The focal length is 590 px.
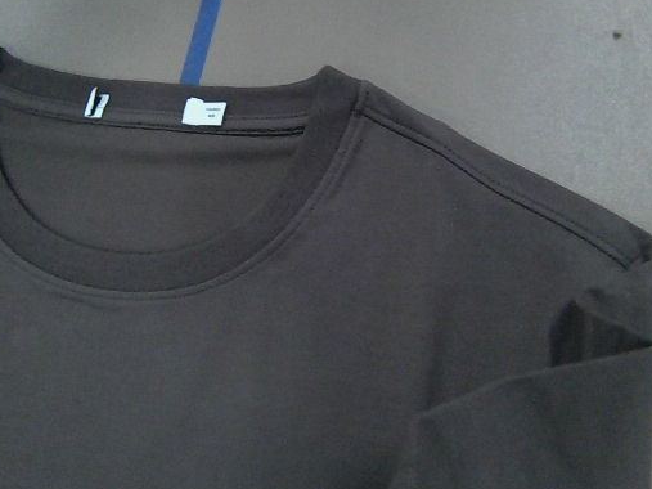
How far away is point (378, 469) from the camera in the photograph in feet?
0.751

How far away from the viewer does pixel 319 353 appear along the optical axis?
0.244 metres

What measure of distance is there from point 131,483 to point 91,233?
0.358 ft

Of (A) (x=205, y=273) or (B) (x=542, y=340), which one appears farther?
(A) (x=205, y=273)

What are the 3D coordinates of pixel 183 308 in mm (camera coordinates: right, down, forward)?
(-61, 27, 257)

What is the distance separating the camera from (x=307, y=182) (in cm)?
26.1

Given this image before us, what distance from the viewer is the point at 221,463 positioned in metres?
0.240

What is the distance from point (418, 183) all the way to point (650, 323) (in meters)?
0.104

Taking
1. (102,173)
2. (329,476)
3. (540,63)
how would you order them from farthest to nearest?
(102,173) → (540,63) → (329,476)

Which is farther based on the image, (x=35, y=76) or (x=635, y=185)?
(x=35, y=76)

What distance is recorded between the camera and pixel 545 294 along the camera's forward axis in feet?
0.772

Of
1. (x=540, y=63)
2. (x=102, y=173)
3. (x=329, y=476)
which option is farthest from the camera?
(x=102, y=173)

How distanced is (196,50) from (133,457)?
0.605 feet

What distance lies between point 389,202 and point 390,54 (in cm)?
7.0

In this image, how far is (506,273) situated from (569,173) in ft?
0.165

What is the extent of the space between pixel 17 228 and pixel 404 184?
18.0 cm

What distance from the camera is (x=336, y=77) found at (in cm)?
26.8

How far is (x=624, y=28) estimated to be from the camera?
254 millimetres

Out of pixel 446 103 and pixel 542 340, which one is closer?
pixel 542 340

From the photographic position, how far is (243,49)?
0.916 feet

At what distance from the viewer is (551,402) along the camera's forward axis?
209 mm

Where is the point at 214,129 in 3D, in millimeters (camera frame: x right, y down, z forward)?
(-51, -53, 273)

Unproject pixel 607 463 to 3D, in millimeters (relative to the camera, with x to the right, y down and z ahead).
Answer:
(98, 77, 209)
